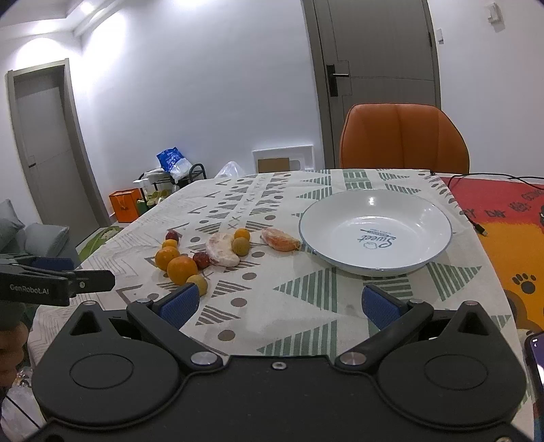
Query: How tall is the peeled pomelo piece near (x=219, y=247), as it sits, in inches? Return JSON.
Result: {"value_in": 0.7}
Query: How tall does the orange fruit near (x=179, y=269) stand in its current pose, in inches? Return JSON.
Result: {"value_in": 1.2}
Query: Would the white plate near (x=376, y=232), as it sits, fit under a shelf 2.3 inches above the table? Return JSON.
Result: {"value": true}
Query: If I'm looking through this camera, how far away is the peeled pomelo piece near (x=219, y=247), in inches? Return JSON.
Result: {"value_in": 14.1}
